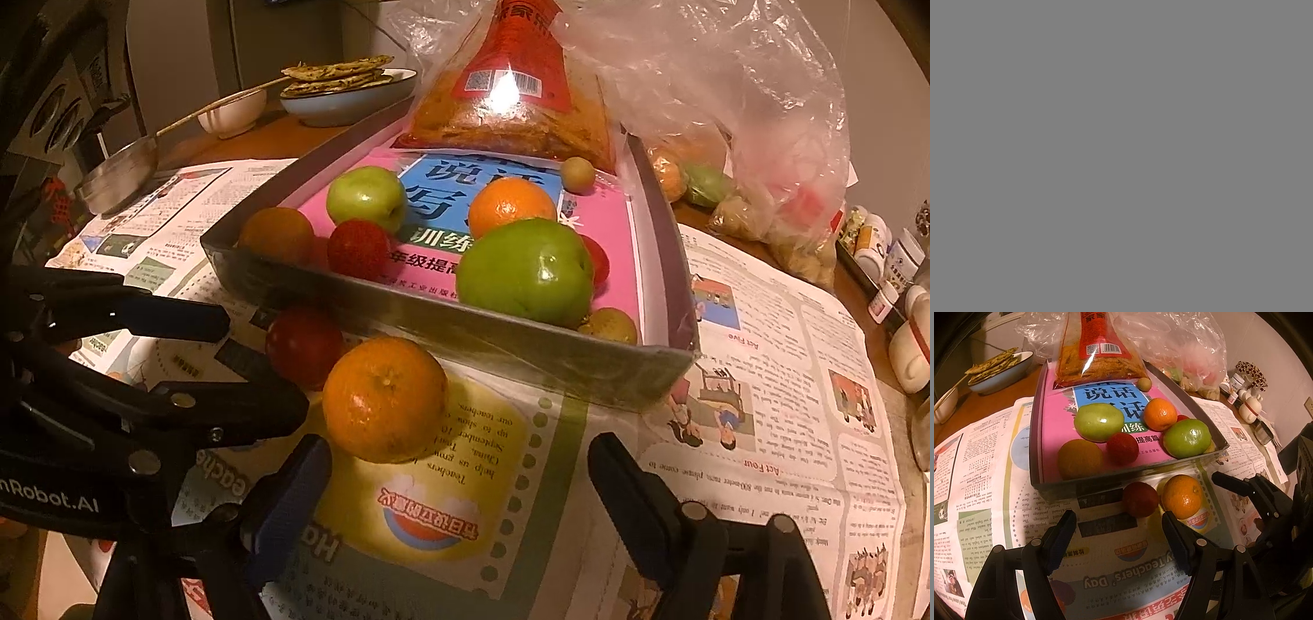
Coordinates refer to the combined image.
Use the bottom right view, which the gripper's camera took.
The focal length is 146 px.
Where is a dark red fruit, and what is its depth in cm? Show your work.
Location: (1140, 499)
Edge pixels: (1122, 500), (1159, 500)
Span in the image = 1159 - 1122 = 37 px
True span ≈ 3.1 cm
Depth = focal length · true span / span in the image = 146 · 3.1 / 37 = 12.2 cm
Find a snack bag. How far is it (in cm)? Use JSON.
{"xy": [1097, 352], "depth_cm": 17.4}
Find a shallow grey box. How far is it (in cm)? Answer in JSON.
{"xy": [1180, 464], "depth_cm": 12.6}
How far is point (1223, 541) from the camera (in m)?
0.130
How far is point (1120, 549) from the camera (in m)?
0.114
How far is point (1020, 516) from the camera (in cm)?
10.7
